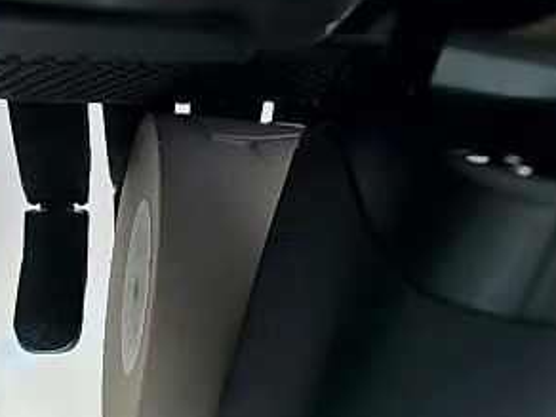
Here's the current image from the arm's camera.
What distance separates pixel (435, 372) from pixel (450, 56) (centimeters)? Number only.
3.2
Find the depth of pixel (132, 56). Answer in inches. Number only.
2.4
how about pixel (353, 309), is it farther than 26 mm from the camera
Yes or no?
yes
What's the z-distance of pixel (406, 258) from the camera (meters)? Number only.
0.060
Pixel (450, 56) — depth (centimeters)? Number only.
5.8
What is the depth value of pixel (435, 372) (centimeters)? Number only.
6.4
